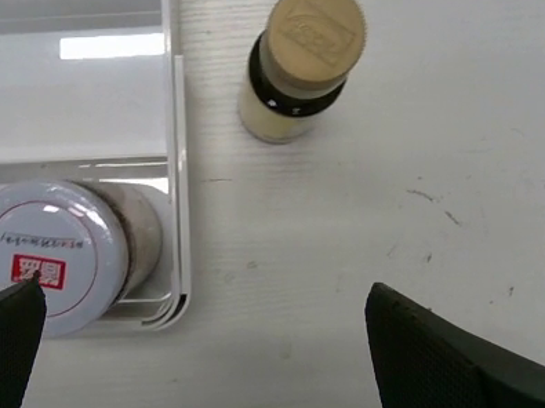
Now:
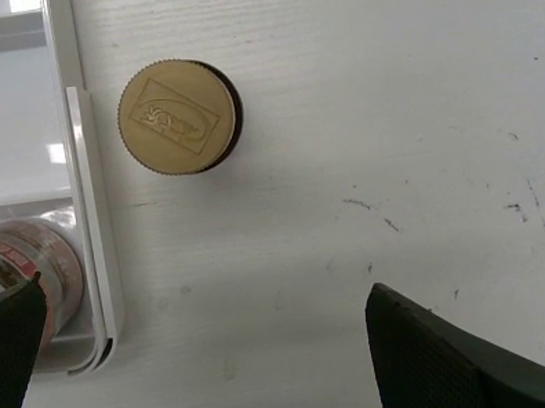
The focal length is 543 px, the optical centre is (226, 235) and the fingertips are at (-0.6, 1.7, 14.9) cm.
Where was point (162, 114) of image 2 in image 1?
[307, 28]
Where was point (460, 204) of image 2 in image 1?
[518, 203]
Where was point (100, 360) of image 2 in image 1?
[173, 313]
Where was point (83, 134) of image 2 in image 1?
[183, 98]
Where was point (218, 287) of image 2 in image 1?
[283, 265]
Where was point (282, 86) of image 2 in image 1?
[355, 81]
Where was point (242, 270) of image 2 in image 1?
[306, 251]
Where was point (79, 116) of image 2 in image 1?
[182, 82]
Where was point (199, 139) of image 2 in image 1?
[335, 53]
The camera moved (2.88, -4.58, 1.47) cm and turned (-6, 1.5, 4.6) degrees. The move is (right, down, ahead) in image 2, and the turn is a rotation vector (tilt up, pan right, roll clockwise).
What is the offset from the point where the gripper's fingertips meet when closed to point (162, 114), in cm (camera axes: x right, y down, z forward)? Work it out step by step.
In image 1: (307, 28)
Lens distortion: small
Without the rotation = (307, 28) rotated by (6, -1.5, -4.6) degrees = (276, -45)
Shift in y = -45 − 114 = -159 px
Pixels from centre = -45 − 235 = -280 px
Depth = (focal length × move down − pixels from centre × move ahead) / shift = (543 × (-4.58) − (-280) × 1.47) / (-159) = (-2486.94 − (-411.6)) / (-159) = -2075.34 / (-159) = 13.1 cm
Right of the camera = (x − centre x) × depth / focal length = (162 − 226) × 13.1 / 543 = -1.5 cm
Down from the camera = (y − centre y) × depth / focal length = (114 − 235) × 13.1 / 543 = -2.9 cm
Offset = (right, down, depth) − fingertips = (-1.5, -2.9, 13.1) − (-0.6, 1.7, 14.9) = (-0.9, -4.6, -1.8) cm
Is that point where the fingertips would close? no
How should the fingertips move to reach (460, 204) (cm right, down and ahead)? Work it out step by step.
In image 1: (518, 203)
Lens distortion: small
Without the rotation = (518, 203) rotated by (6, -1.5, -4.6) degrees = (498, 123)
Shift in y = 123 − 204 = -81 px
Pixels from centre = 123 − 235 = -112 px
Depth = (focal length × move down − pixels from centre × move ahead) / shift = (543 × (-4.58) − (-112) × 1.47) / (-81) = (-2486.94 − (-164.64)) / (-81) = -2322.3 / (-81) = 28.7 cm
Right of the camera = (x − centre x) × depth / focal length = (460 − 226) × 28.7 / 543 = 12.4 cm
Down from the camera = (y − centre y) × depth / focal length = (204 − 235) × 28.7 / 543 = -1.6 cm
Offset = (right, down, depth) − fingertips = (12.4, -1.6, 28.7) − (-0.6, 1.7, 14.9) = (13.0, -3.3, 13.8) cm
Is that point where the fingertips would close? no
